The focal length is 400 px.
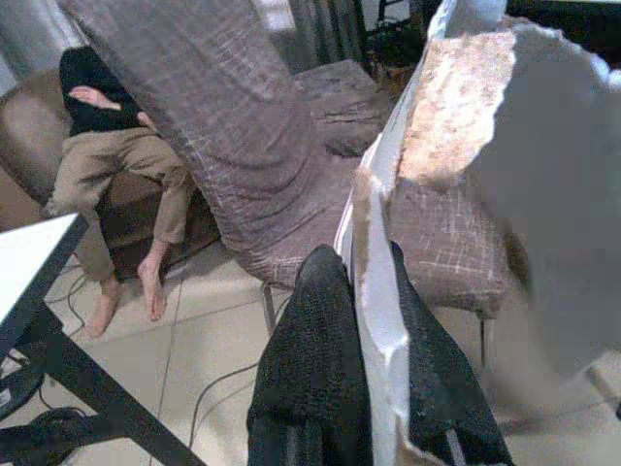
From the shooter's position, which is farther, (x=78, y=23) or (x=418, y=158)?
(x=78, y=23)

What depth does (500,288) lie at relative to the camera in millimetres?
579

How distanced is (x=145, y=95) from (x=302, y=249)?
0.358 metres

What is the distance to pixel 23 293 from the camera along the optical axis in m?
0.306

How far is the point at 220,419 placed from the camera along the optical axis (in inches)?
37.56

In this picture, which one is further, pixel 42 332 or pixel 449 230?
pixel 449 230

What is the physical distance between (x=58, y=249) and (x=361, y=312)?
37.1 cm

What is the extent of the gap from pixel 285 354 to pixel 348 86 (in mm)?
1374

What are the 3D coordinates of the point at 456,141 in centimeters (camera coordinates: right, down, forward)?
(2.9, -1.9, 8.0)

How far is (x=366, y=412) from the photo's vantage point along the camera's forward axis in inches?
2.38

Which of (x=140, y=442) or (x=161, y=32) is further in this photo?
(x=161, y=32)

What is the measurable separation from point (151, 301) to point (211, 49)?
0.837 metres

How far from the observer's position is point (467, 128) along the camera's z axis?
0.262 ft

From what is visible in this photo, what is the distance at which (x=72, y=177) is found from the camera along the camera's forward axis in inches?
47.53

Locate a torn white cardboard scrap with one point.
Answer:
(506, 147)

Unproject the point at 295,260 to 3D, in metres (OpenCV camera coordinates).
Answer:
(-0.032, 0.050, 0.711)

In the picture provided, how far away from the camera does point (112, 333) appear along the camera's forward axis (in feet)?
4.142

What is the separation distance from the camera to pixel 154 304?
1258 millimetres
